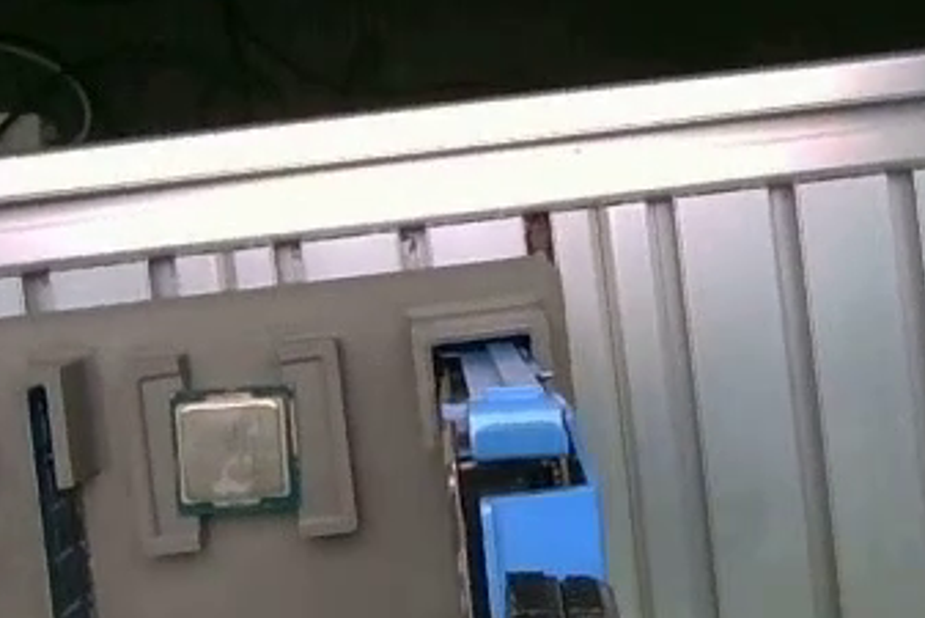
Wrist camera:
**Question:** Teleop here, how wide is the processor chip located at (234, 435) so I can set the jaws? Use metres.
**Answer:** 0.04

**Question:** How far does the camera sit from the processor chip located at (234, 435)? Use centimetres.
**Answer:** 32

